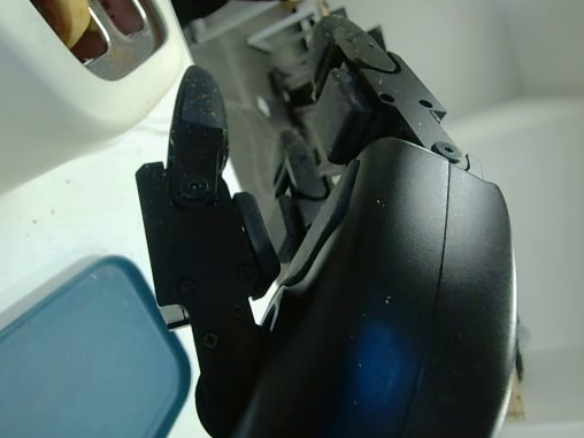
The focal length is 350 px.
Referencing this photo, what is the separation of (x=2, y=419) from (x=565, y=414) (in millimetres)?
4004

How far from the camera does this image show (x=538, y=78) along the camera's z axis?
10.616ft

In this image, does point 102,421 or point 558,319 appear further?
point 558,319

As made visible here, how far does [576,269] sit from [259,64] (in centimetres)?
327.6

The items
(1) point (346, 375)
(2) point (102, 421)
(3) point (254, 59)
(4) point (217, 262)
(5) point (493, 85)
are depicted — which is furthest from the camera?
(5) point (493, 85)

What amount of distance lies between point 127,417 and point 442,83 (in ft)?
12.244

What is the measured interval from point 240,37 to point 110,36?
287.0 cm

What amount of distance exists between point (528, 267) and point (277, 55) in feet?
10.011

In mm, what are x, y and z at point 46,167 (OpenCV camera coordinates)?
(-107, -23, 143)

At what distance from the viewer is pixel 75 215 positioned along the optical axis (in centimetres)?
27.0

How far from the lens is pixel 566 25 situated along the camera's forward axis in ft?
9.398

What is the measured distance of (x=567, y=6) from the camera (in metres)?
2.782

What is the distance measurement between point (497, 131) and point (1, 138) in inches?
142.39

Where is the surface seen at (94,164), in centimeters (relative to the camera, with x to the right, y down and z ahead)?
(-17.9, -4.9, 30.1)

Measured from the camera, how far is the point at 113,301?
0.283 m

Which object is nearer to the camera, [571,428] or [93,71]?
[93,71]

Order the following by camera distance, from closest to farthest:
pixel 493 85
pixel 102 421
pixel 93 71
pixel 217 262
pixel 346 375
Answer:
pixel 346 375 < pixel 217 262 < pixel 93 71 < pixel 102 421 < pixel 493 85

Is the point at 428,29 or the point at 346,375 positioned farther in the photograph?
the point at 428,29

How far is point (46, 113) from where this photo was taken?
0.116 metres

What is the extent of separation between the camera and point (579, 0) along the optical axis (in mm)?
2699

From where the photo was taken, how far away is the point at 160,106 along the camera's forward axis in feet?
1.364

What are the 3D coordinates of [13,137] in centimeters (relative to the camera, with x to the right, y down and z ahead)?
(-10.7, -3.1, 12.5)

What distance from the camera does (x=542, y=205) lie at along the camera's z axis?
313.6 cm
